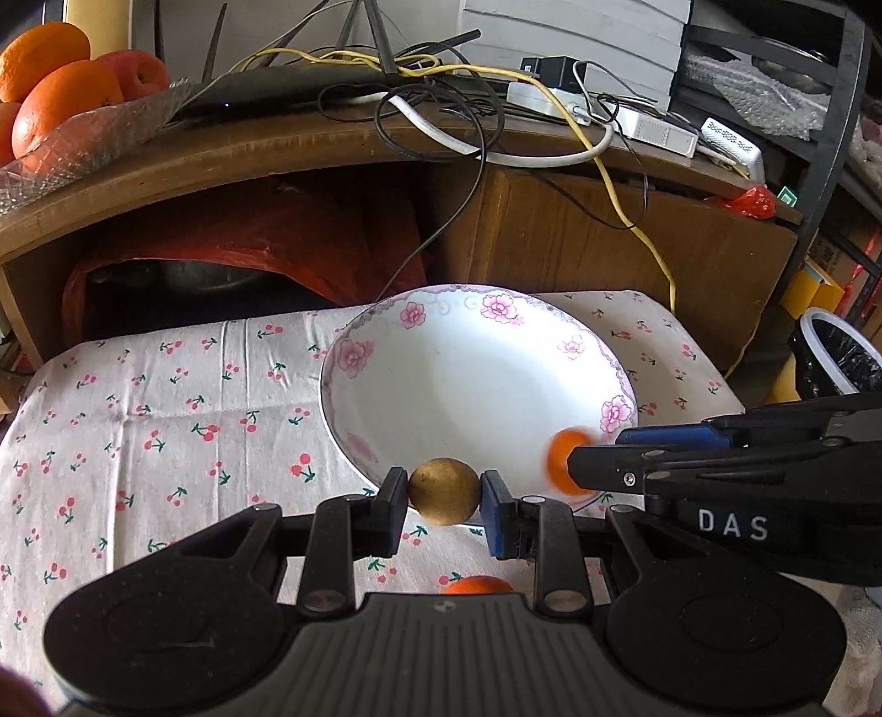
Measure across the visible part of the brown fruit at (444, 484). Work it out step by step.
Actual span ≈ 2.3 cm
Opposite edges: (444, 458), (444, 525)
Apparent span = 525 − 458 = 67 px
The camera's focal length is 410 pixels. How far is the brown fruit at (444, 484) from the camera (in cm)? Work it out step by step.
Depth = focal length × actual span ÷ apparent span = 410 × 2.3 ÷ 67 = 14.1 cm
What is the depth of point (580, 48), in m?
0.41
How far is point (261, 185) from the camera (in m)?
0.30
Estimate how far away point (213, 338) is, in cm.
24.3
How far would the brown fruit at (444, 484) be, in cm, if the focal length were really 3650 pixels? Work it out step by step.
Depth = focal length × actual span ÷ apparent span = 3650 × 2.3 ÷ 67 = 125.3 cm
